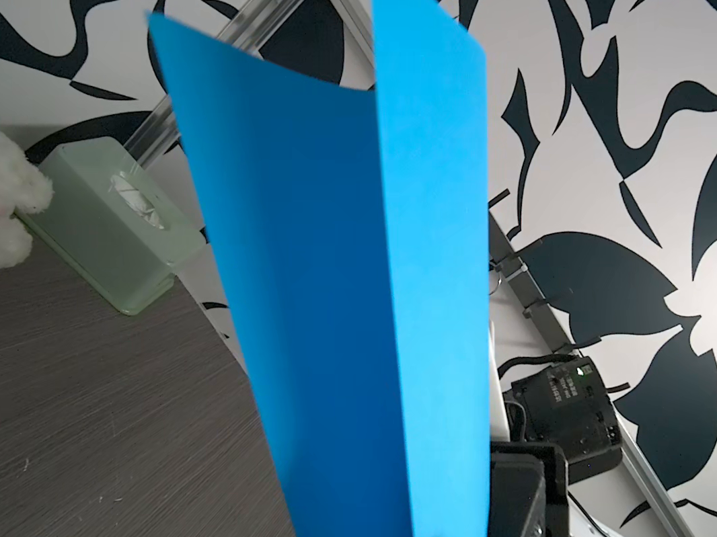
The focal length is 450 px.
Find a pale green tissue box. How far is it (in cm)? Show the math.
Location: (114, 228)
Edge pixels: (68, 262), (151, 178)
Apparent size = sqrt((151 - 68)**2 + (262 - 178)**2) = 118 px
Real size ~ 15.2 cm
Depth = focal length * real size / apparent size = 450 * 15.2 / 118 = 58.0 cm
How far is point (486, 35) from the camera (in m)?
0.624
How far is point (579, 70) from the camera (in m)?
0.609
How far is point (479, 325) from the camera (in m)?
0.124
